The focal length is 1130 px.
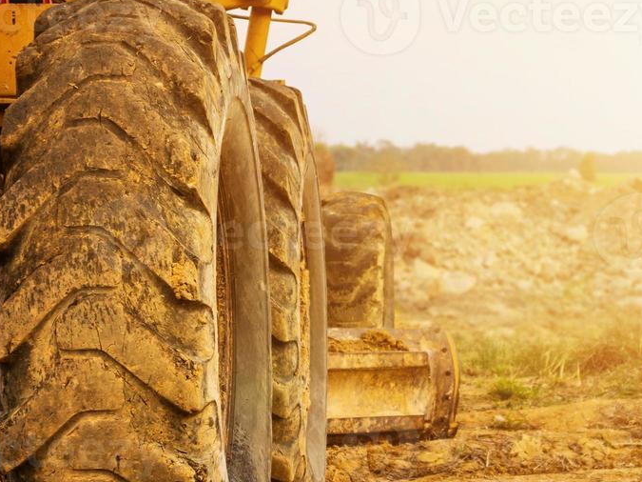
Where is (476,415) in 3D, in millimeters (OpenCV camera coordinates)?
(989, 1110, 7113)

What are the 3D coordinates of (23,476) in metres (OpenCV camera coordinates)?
(-0.59, 0.47, 2.34)

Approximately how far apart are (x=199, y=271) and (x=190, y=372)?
0.21m

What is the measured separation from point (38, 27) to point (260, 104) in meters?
1.20

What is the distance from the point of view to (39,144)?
8.01 feet

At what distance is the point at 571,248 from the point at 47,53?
1617cm

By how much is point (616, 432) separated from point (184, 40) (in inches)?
181

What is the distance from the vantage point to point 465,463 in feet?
18.3

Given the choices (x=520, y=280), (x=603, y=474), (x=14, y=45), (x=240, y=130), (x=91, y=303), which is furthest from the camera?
(x=520, y=280)

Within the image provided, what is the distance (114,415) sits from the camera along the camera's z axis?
2.32 metres

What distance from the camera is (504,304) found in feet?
51.0

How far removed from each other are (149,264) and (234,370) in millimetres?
997

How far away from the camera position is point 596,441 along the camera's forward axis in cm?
612

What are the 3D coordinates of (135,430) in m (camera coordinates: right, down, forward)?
(-0.37, 0.38, 2.33)

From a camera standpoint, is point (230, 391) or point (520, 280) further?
point (520, 280)

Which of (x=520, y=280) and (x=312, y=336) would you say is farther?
(x=520, y=280)

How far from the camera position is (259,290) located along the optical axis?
3273mm

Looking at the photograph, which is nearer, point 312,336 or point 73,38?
point 73,38

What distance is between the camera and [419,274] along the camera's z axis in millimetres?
16450

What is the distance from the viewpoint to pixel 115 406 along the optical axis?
232cm

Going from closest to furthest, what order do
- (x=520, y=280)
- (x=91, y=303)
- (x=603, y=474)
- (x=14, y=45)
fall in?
(x=91, y=303)
(x=14, y=45)
(x=603, y=474)
(x=520, y=280)

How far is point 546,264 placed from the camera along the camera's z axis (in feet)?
57.1

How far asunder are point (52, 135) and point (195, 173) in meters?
0.30
